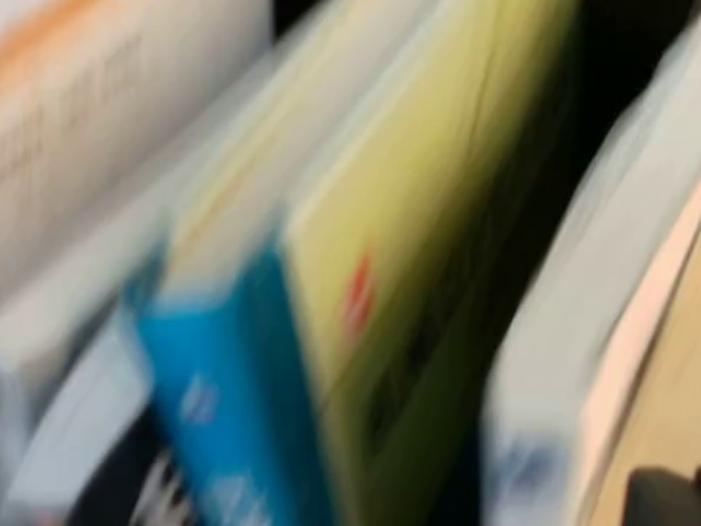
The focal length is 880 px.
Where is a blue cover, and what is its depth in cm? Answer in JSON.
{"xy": [231, 386], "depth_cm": 15.0}
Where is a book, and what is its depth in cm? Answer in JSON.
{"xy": [567, 364], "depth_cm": 14.1}
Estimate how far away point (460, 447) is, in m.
0.260
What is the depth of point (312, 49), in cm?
19.6
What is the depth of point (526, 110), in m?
0.265
